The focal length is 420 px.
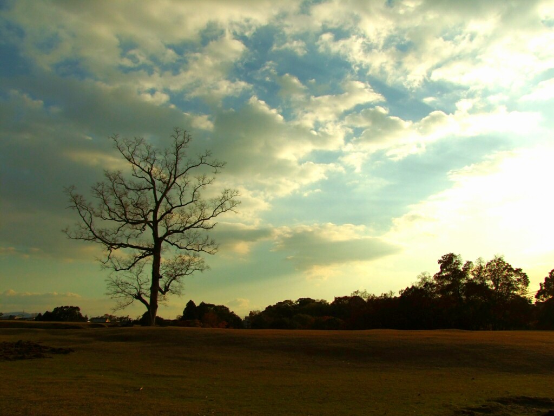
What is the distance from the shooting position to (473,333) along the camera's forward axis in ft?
122

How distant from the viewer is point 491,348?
2531 centimetres

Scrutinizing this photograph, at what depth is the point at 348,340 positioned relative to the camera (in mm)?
28281

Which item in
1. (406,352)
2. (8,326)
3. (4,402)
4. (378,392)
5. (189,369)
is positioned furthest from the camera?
(8,326)

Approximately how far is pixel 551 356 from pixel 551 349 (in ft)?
6.95

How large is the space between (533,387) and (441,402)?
5.80 m

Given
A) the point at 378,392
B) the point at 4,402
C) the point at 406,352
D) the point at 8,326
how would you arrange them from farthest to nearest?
the point at 8,326
the point at 406,352
the point at 378,392
the point at 4,402

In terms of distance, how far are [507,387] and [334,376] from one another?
6987mm

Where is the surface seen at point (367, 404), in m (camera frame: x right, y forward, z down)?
(2.82, 13.16, 6.15)

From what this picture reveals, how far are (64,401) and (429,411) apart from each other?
1034 centimetres

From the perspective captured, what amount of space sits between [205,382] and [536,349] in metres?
20.3

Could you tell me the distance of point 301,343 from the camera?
2761 cm

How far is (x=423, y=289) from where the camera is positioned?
7000 cm

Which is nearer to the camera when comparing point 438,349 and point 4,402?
point 4,402

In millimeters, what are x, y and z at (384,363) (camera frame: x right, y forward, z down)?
(5841, 22906, 8430)

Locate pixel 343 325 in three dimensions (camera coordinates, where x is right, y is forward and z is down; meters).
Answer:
(11.15, 70.31, 19.55)

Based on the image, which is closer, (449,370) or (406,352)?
(449,370)

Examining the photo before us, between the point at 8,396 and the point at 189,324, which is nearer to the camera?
the point at 8,396

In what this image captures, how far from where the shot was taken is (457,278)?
74312 millimetres

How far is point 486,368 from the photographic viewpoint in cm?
2164

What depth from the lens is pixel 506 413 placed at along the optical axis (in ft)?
40.7

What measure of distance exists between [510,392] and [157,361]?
1663 centimetres

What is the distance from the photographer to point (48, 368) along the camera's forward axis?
738 inches
